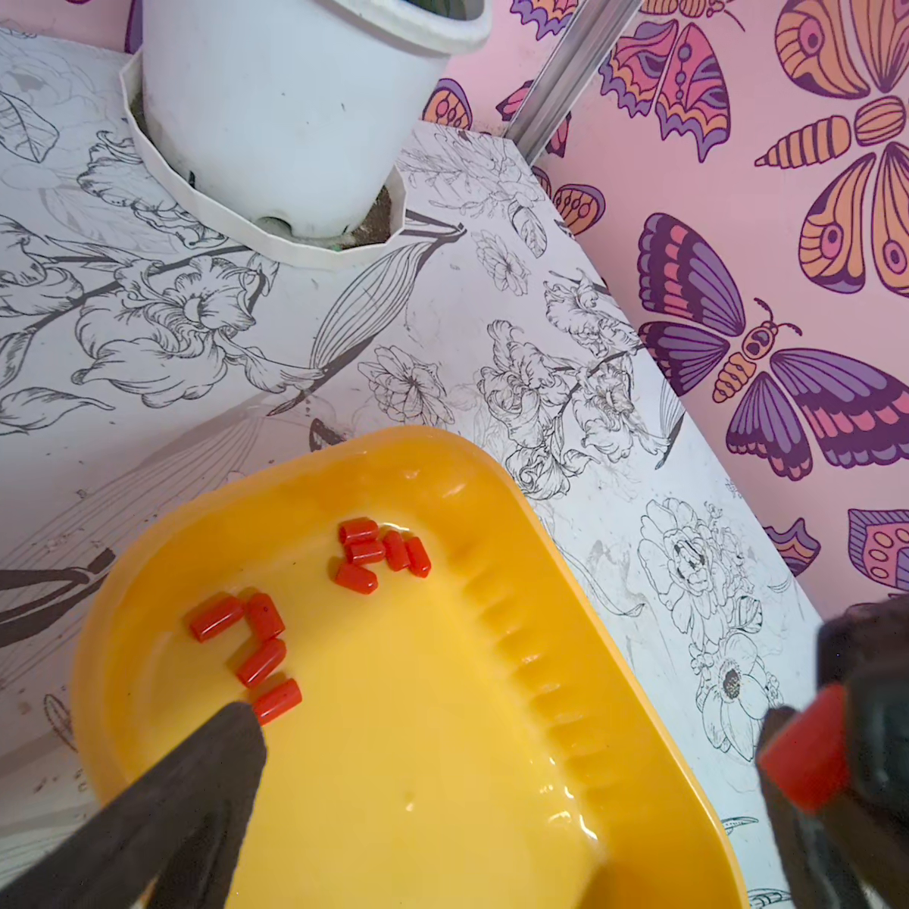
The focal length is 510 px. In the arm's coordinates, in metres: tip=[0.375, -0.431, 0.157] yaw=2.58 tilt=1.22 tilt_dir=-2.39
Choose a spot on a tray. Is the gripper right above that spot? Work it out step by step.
Tray: at (440, 748)
Going straight down, the gripper lands at: (294, 802)
Error right in the picture ≈ 0.058 m
Error up in the picture ≈ 0.022 m
Picture right, in the arm's axes = (cos(yaw), sin(yaw)) = (cos(2.58), sin(2.58)) = (-0.846, 0.533)
Picture up, in the arm's axes = (-sin(yaw), cos(yaw)) = (-0.533, -0.846)
Move = error right · picture right + error up · picture up = 0.058 · (-0.846, 0.533) + 0.022 · (-0.533, -0.846) = (-0.061, 0.012) m
Target = tip + move = (0.375, -0.431) + (-0.061, 0.012) = (0.314, -0.419) m
Length of the move = √((-0.061)² + 0.012²) = 0.062 m
Lined up (within 0.02 m)? 0.062 ≥ 0.02, so no
